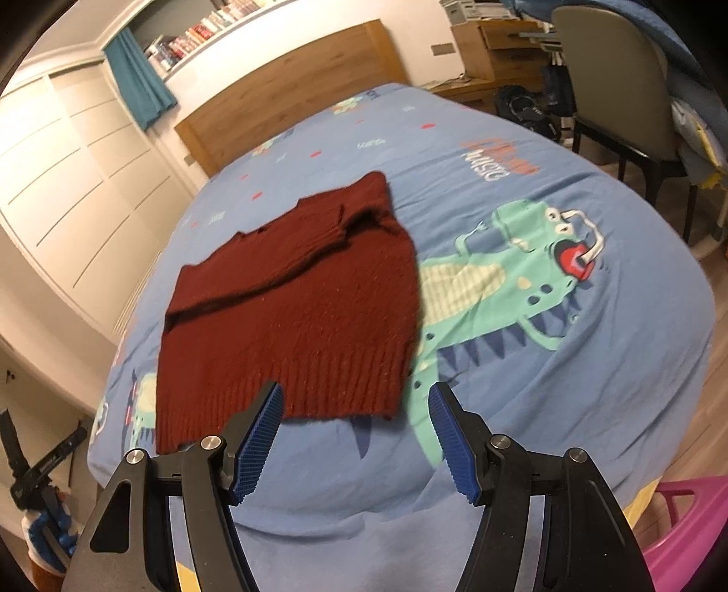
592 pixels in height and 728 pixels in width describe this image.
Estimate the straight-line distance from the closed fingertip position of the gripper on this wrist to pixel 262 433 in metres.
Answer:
0.055

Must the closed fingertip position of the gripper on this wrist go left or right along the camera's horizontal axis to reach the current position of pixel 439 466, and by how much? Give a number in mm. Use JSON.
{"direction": "right", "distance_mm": 71}

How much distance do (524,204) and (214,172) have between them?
2171 millimetres

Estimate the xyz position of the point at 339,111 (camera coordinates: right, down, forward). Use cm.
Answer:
(-11.4, -116.2, 132.6)

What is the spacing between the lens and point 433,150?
1.816ft

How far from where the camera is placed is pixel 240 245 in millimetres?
546

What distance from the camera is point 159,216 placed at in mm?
1493

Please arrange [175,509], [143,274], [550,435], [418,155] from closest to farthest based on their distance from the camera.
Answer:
[550,435] → [175,509] → [418,155] → [143,274]

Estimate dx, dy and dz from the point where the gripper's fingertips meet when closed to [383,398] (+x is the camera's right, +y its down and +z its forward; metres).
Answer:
(0.021, 0.043, 0.121)

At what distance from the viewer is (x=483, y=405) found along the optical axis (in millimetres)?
229

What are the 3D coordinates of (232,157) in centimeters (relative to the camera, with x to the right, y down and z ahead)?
(-94.3, -114.6, 170.6)

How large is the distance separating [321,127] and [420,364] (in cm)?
135.5

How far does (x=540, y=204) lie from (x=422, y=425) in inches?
13.38

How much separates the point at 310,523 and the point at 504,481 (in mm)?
269

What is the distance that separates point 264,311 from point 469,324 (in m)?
0.284

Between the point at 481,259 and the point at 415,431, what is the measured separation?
0.696 ft

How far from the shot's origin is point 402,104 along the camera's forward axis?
39.25 inches

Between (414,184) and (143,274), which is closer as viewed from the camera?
(414,184)

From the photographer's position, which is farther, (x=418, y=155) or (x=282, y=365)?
(x=418, y=155)

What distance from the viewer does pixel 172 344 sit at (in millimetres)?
471

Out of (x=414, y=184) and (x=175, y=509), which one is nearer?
(x=175, y=509)

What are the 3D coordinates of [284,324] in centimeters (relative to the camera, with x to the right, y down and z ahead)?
(-9.9, 1.6, 36.6)

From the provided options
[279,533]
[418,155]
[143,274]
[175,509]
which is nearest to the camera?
[279,533]

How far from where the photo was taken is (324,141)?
0.961 metres

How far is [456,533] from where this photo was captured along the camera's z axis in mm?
179

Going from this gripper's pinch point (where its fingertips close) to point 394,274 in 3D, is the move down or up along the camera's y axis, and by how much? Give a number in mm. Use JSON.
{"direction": "up", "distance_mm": 82}

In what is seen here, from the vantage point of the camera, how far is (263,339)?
1.209 feet
